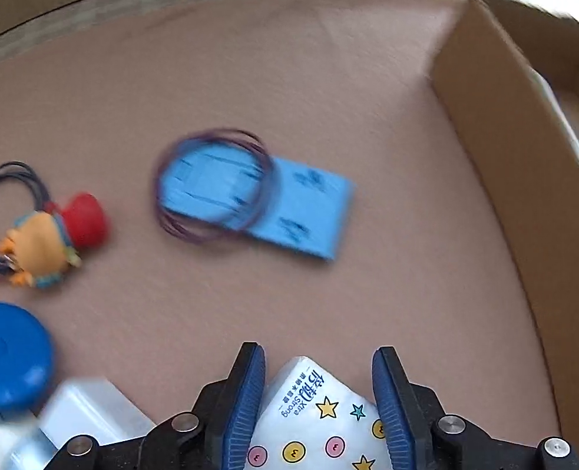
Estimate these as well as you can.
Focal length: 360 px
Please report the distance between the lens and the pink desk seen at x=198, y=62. approximately 0.174 metres
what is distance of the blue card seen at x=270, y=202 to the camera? approximately 0.141 metres
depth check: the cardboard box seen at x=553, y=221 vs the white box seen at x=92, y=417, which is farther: the cardboard box
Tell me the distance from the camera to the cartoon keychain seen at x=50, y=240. approximately 0.117 metres
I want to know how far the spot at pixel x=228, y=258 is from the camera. approximately 0.138 metres
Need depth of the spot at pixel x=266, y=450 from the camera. approximately 0.091 metres
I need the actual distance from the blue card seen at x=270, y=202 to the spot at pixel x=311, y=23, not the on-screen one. approximately 0.130 metres
